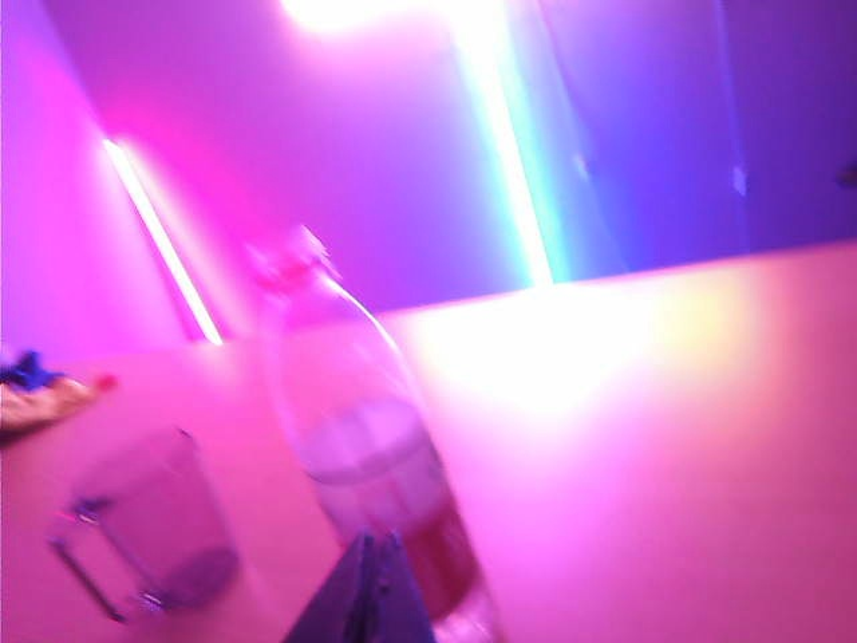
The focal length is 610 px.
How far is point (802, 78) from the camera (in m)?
1.510
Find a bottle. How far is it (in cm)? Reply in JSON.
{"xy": [340, 385], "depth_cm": 26.2}
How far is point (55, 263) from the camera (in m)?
2.124
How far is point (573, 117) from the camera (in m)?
1.764
